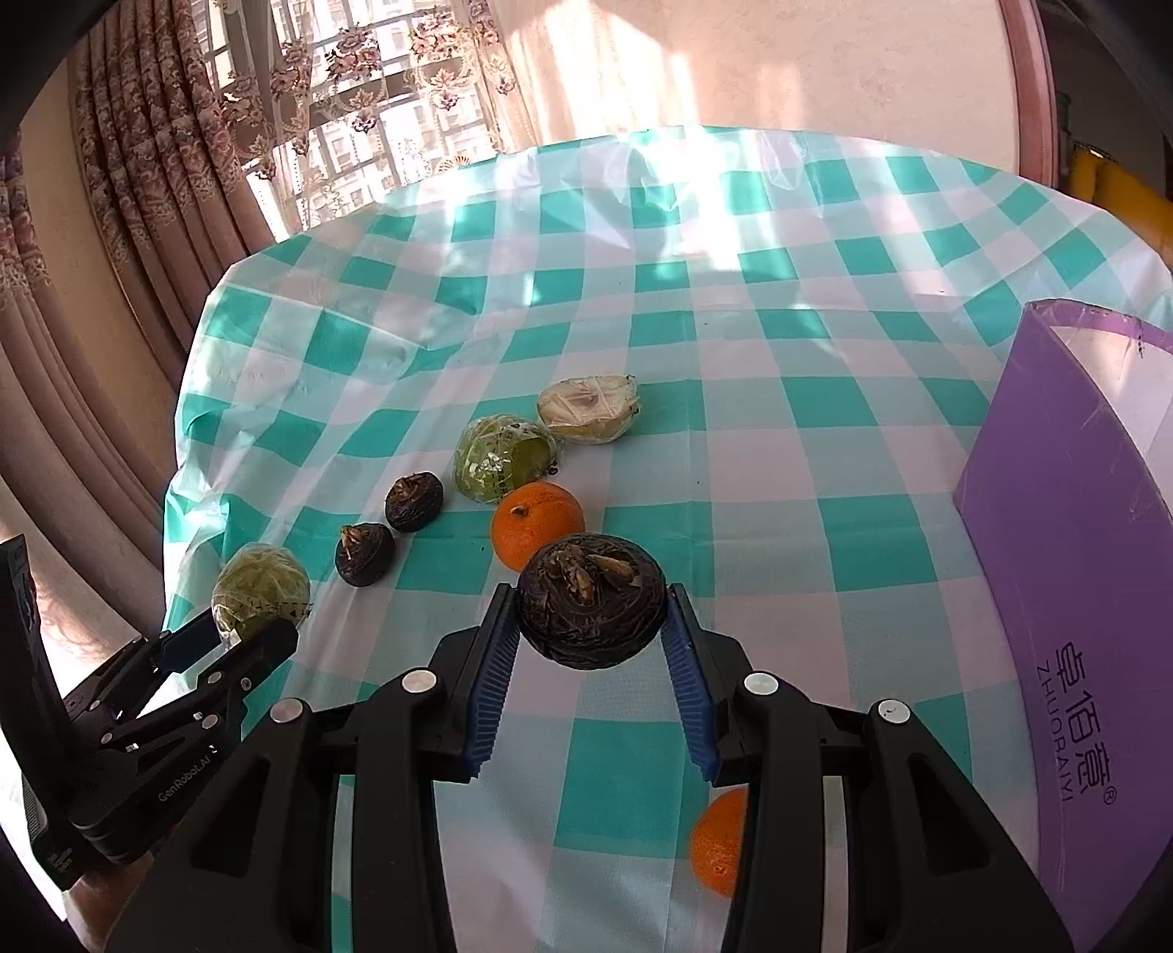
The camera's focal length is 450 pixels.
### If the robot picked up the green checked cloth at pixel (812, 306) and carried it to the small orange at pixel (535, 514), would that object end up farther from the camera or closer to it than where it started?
closer

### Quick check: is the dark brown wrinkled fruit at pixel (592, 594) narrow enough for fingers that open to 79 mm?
yes

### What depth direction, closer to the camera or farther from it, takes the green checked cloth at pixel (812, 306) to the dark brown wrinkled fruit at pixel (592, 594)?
closer

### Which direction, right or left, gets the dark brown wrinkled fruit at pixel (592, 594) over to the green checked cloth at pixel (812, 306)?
right

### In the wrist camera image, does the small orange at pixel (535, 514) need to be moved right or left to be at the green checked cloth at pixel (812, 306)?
right

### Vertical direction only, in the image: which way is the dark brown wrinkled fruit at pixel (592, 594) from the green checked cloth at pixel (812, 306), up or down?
down

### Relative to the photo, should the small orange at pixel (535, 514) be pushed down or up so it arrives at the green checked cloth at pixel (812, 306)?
up

